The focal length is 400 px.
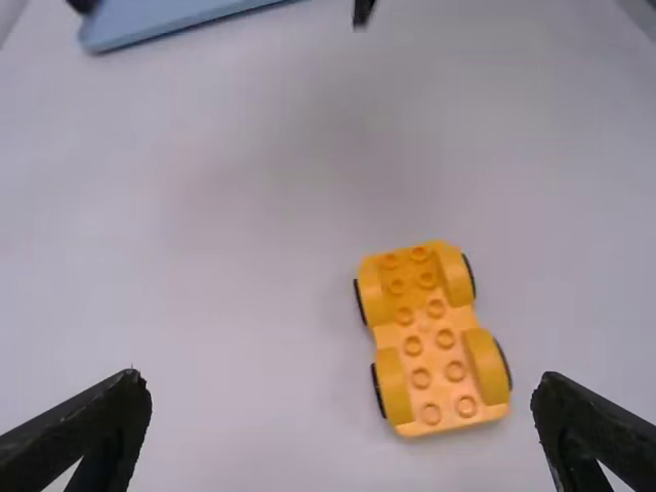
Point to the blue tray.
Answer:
(185,13)

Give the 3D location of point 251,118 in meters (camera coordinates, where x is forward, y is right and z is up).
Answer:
(0.341, -0.073, 0.112)

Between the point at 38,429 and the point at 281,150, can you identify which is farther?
the point at 281,150

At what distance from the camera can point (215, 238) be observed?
0.281 metres

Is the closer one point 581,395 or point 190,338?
point 581,395

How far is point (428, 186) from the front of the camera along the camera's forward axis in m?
0.268

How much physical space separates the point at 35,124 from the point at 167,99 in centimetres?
15.1

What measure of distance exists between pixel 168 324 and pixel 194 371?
39 millimetres

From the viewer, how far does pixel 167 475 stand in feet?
0.676

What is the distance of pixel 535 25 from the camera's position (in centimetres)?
33.1

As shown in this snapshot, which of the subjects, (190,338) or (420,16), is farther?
(420,16)

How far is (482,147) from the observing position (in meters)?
0.276

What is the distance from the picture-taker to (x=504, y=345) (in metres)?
0.206

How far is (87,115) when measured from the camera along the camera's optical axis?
0.397m

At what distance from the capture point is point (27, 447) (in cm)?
6.0

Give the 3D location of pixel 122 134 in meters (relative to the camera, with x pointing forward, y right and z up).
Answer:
(0.367, -0.198, 0.107)

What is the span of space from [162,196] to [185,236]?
0.165ft

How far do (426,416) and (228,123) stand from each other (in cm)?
28.2
